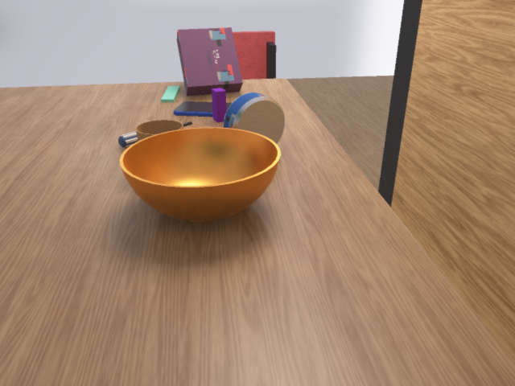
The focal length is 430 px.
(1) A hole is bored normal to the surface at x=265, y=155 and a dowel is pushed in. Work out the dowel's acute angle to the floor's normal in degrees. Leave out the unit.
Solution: 70
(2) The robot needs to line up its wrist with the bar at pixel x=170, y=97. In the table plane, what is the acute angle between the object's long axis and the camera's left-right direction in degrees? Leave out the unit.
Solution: 87
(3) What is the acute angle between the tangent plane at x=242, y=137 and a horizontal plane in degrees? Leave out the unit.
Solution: 79
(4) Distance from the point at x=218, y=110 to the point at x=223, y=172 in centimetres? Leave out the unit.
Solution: 24.8
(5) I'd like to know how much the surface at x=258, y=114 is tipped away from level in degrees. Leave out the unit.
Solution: 90
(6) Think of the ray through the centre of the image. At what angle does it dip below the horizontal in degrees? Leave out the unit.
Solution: 27
